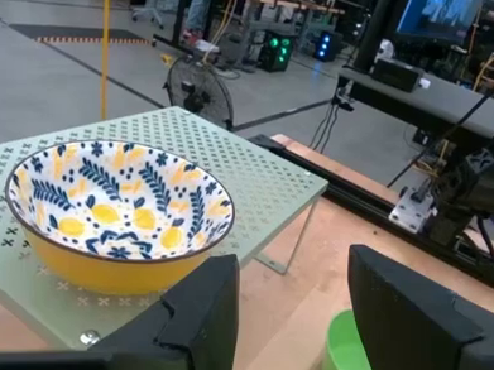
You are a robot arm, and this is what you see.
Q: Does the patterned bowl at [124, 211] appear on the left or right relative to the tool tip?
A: left
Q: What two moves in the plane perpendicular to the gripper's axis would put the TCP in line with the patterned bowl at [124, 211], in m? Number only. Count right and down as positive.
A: [-0.097, 0.053]
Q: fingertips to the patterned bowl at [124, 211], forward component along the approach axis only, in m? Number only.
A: 0.157
